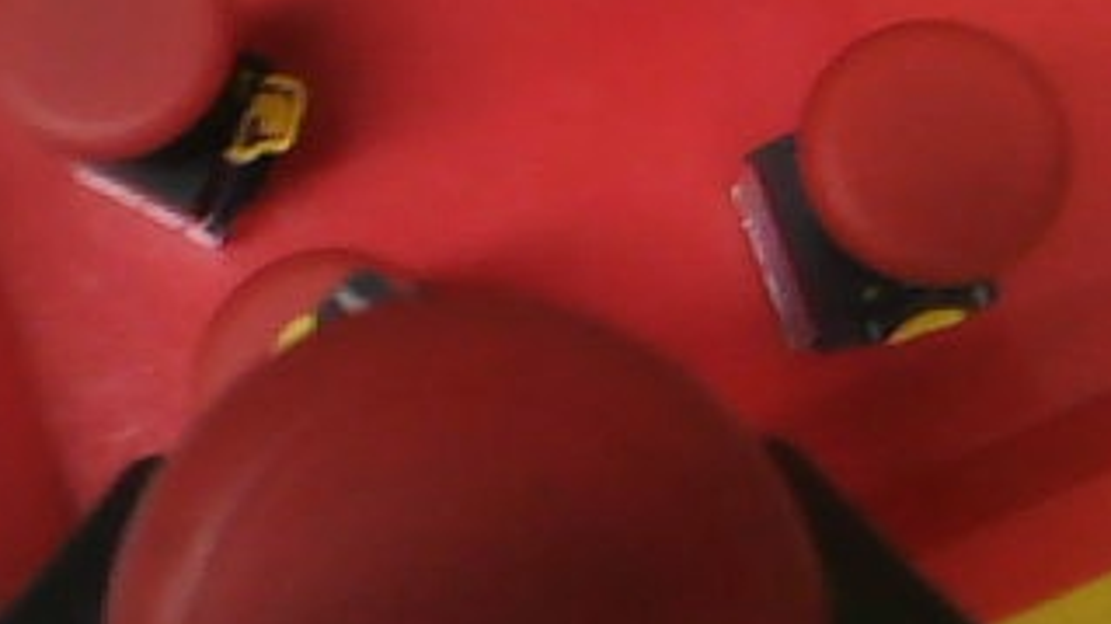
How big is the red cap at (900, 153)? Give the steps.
True span ~ 3.6 cm
Edges: (799, 153), (1067, 153)
Span in pixels = 1067 - 799 = 268 px
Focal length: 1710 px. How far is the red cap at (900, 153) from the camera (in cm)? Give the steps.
Distance from the camera = focal length * true span / span in pixels = 1710 * 3.6 / 268 = 23.0 cm
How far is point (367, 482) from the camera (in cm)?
8.4
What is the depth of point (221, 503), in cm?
8.5
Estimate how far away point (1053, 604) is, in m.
0.293
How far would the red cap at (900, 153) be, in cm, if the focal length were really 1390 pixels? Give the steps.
Distance from the camera = focal length * true span / span in pixels = 1390 * 3.6 / 268 = 18.7 cm
